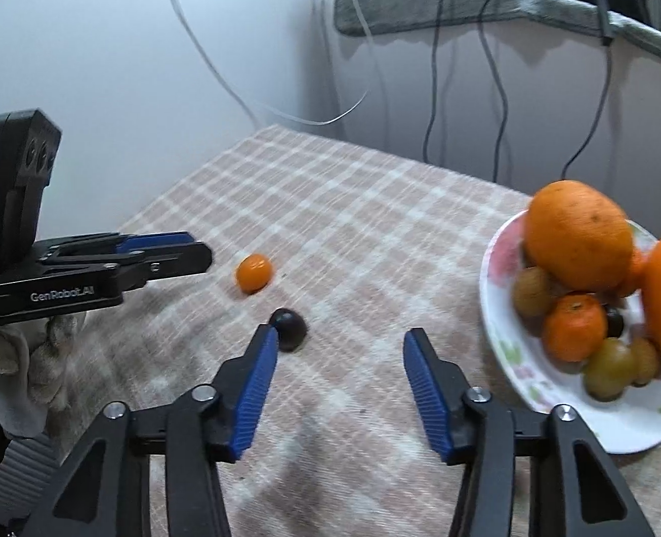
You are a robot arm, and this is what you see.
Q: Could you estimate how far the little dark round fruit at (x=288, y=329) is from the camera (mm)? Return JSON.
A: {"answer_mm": 178}
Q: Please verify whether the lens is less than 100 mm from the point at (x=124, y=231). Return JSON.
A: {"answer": false}
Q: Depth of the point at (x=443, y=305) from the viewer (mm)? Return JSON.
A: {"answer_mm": 186}
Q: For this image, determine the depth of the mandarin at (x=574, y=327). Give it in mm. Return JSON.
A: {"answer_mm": 119}
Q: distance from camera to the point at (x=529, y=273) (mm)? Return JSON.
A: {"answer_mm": 141}
